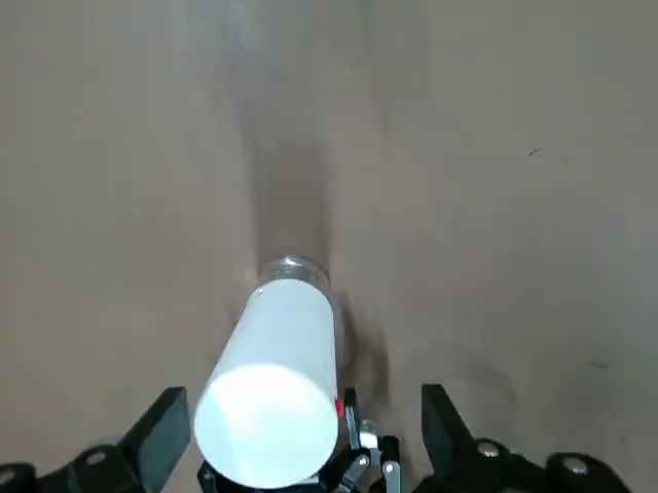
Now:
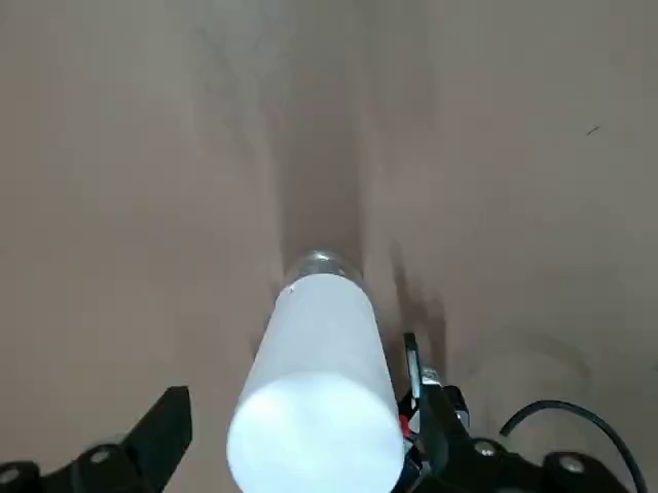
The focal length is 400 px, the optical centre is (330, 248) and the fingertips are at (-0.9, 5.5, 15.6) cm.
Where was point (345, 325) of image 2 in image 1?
[302, 326]
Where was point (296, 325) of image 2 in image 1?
[259, 325]
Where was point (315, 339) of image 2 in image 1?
[274, 337]
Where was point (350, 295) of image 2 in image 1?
[311, 299]
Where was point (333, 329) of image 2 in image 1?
[290, 329]
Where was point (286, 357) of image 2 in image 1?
[248, 351]
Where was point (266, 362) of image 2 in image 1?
[234, 351]
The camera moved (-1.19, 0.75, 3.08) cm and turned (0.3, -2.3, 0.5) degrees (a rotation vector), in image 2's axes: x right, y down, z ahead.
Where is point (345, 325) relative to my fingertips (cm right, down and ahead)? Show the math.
In image 1: (302, 326)
Lens distortion: small
With the camera's turn undone = (302, 326) rotated by (-0.3, 2.3, -0.5) degrees = (319, 328)
Shift in x = 319 − 345 = -26 px
Pixels from centre = 319 − 330 = -11 px
Depth = (focal length × move right − pixels from centre × move ahead) ÷ shift = (400 × (-1.19) − (-11) × 3.08) ÷ (-26) = (-476 − (-33.88)) ÷ (-26) = -442.12 ÷ (-26) = 17.0 cm
Right of the camera = (x − centre x) × depth ÷ focal length = (345 − 330) × 17.0 ÷ 400 = 0.6 cm
Down from the camera = (y − centre y) × depth ÷ focal length = (325 − 248) × 17.0 ÷ 400 = 3.3 cm
From the fingertips = (right, down, depth) − fingertips = (0.6, 3.3, 17.0) − (-0.9, 5.5, 15.6) = (1.5, -2.2, 1.4) cm
Would the fingertips close on that exact spot? no
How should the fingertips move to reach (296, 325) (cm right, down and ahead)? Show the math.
In image 1: (259, 325)
Lens distortion: small
With the camera's turn undone = (259, 325) rotated by (-0.3, 2.3, -0.5) degrees = (276, 327)
Shift in x = 276 − 296 = -20 px
Pixels from centre = 276 − 330 = -54 px
Depth = (focal length × move right − pixels from centre × move ahead) ÷ shift = (400 × (-1.19) − (-54) × 3.08) ÷ (-20) = (-476 − (-166.32)) ÷ (-20) = -309.68 ÷ (-20) = 15.5 cm
Right of the camera = (x − centre x) × depth ÷ focal length = (296 − 330) × 15.5 ÷ 400 = -1.3 cm
Down from the camera = (y − centre y) × depth ÷ focal length = (325 − 248) × 15.5 ÷ 400 = 3.0 cm
From the fingertips = (right, down, depth) − fingertips = (-1.3, 3.0, 15.5) − (-0.9, 5.5, 15.6) = (-0.4, -2.5, -0.1) cm
Would the fingertips close on that exact spot? no
